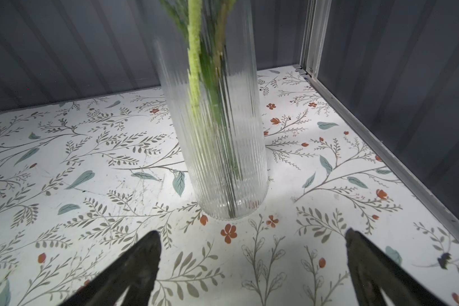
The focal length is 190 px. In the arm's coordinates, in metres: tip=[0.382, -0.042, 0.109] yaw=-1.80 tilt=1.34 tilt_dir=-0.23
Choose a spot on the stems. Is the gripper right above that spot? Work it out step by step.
Stems: at (195, 86)
Going straight down, the gripper lands at: (254, 293)
Gap right in the image ≈ -0.035 m
Gap up in the image ≈ 0.071 m
Image right, in the arm's axes = (cos(yaw), sin(yaw)) = (cos(-1.80), sin(-1.80)) = (-0.227, -0.974)
Image up, in the arm's axes = (-sin(yaw), cos(yaw)) = (0.974, -0.227)
Move = gap right × image right + gap up × image up = -0.035 × (-0.227, -0.974) + 0.071 × (0.974, -0.227) = (0.077, 0.018) m
Goal = tip + move = (0.382, -0.042) + (0.077, 0.018) = (0.459, -0.024) m
Length of the move = √(0.077² + 0.018²) = 0.079 m
Lined up (within 0.02 m)? 0.079 ≥ 0.02, so no
